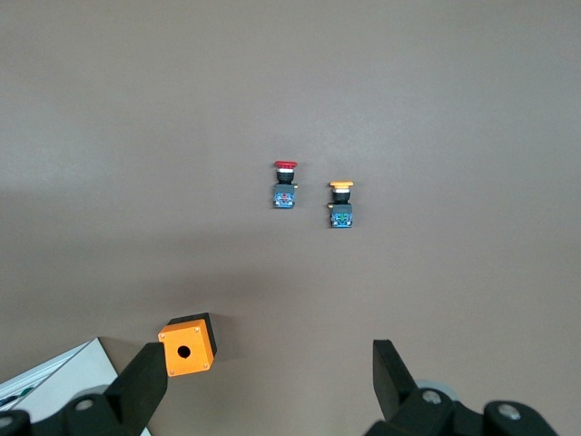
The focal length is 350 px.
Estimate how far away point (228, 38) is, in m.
0.578
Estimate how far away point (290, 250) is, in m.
0.623
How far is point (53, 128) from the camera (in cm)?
59.8
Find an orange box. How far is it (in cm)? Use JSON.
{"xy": [186, 336], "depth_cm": 58.0}
